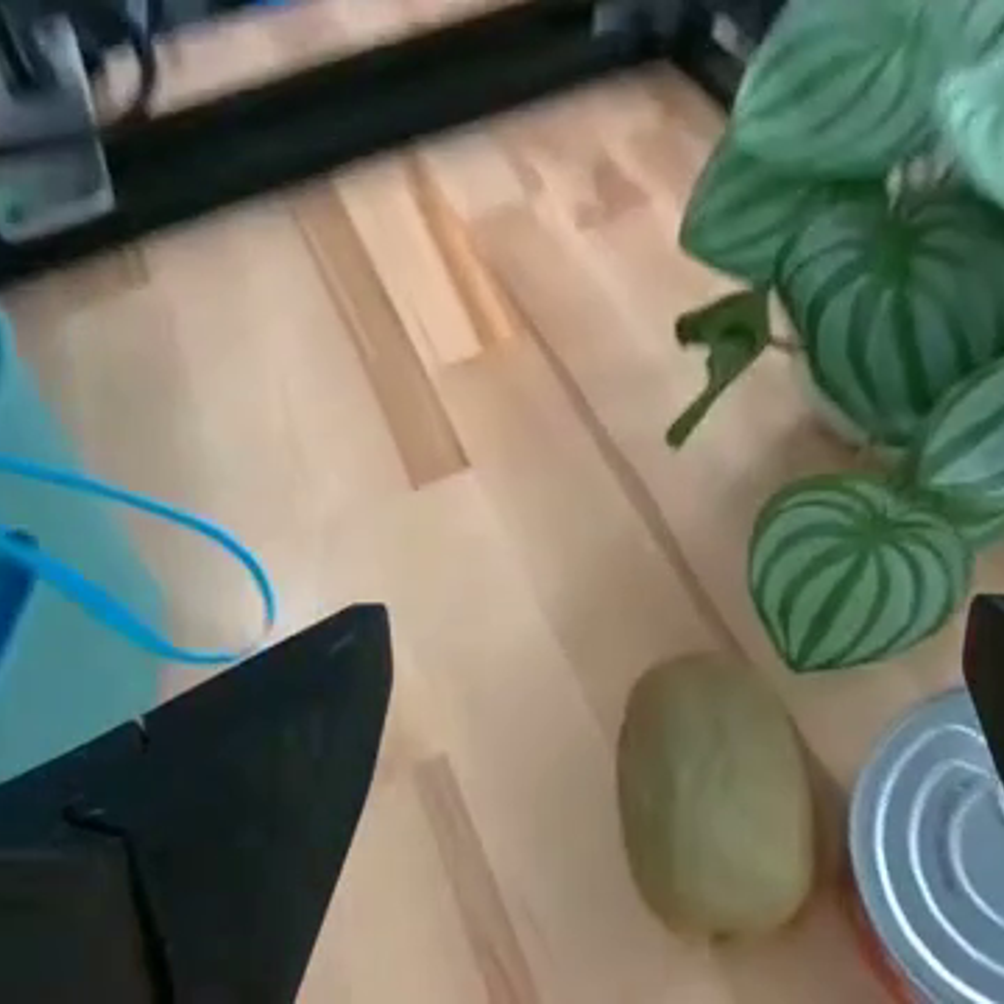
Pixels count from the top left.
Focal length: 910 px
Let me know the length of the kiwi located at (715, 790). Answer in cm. It comes to about 6.7 centimetres.
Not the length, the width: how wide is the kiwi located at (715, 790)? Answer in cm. 4.6 centimetres, roughly.
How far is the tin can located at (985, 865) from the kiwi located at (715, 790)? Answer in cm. About 6.6 centimetres.
